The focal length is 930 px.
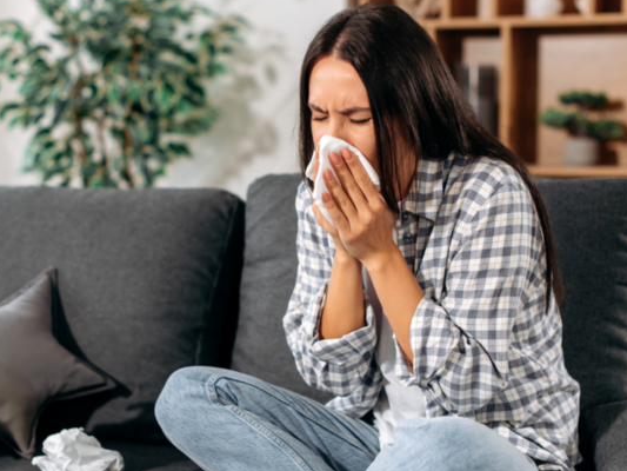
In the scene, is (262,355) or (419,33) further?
(262,355)

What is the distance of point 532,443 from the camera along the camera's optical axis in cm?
127

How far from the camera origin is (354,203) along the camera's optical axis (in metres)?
1.28

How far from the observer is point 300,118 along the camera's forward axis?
1.44m

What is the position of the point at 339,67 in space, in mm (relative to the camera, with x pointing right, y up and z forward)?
(35, 230, 1291)

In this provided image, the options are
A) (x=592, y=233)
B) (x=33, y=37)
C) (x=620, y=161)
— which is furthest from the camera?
(x=33, y=37)

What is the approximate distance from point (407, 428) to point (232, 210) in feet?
2.72

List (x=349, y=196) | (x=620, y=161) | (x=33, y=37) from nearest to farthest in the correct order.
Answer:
(x=349, y=196) < (x=620, y=161) < (x=33, y=37)

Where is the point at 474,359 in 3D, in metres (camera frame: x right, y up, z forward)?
(0.21, -0.16, 1.24)

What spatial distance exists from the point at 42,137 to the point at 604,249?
235cm

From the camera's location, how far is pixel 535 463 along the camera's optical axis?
128 cm

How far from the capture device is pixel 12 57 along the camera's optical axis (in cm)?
350

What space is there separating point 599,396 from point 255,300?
64cm

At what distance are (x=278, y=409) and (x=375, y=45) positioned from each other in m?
0.56

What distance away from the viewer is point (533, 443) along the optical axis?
1.27m

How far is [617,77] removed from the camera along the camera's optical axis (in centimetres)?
307

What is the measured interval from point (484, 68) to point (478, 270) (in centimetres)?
196

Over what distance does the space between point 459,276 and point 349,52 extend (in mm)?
340

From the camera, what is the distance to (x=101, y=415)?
5.69 ft

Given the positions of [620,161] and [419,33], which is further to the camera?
[620,161]

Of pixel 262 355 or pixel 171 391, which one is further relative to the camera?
pixel 262 355

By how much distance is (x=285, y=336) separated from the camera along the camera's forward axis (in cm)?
172

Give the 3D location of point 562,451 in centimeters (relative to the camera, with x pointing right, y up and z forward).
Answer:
(34, -30, 128)
